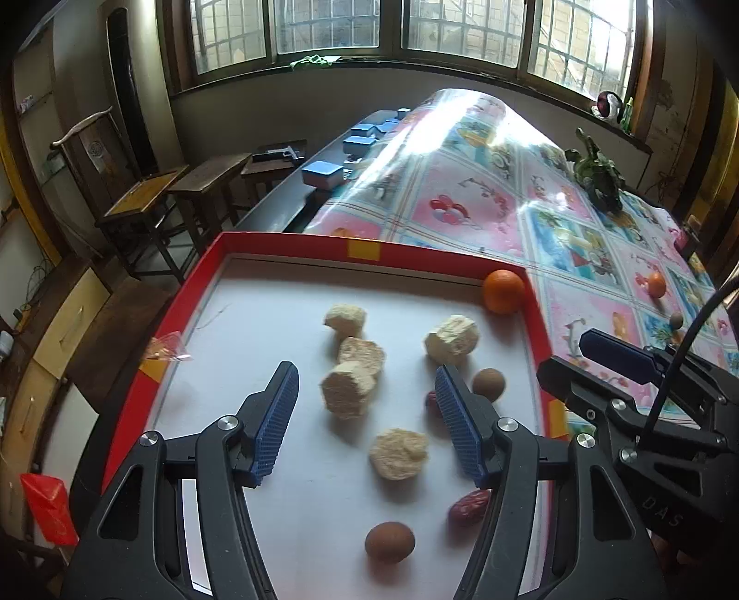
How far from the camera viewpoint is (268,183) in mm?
1173

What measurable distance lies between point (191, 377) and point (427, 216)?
26.0 centimetres

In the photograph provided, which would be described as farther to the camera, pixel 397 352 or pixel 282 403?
pixel 397 352

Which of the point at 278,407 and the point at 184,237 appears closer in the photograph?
the point at 278,407

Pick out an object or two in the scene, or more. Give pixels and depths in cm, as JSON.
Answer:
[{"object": "red-rimmed white tray", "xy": [296, 243], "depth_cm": 22.3}, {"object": "orange", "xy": [504, 291], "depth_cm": 19.3}]

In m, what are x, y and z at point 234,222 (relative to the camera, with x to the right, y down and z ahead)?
(-0.733, -0.444, 1.421)

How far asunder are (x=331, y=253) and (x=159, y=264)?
1.561 m

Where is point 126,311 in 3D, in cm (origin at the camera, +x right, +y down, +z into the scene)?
(-65.0, 2.7, 56.8)

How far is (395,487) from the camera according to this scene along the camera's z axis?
131 millimetres

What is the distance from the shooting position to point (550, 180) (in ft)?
1.259

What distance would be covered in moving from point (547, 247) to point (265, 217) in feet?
1.055

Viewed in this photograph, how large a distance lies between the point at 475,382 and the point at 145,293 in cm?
81.2

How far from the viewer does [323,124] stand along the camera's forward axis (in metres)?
1.210

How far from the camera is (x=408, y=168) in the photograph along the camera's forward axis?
303 millimetres

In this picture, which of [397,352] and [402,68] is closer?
[397,352]

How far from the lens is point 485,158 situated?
0.341 m

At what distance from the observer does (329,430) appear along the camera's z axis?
150 millimetres

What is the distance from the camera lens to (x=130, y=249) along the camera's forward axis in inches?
48.20
